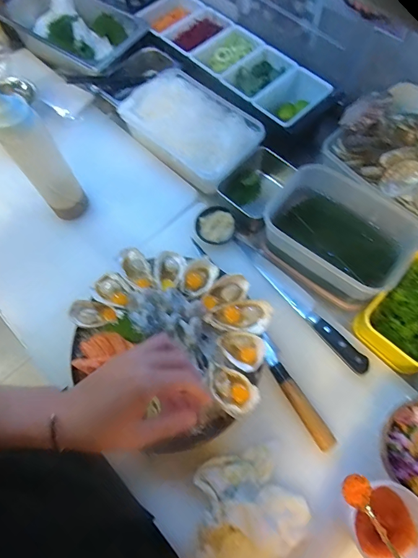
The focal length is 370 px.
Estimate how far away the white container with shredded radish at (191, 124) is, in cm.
72.3
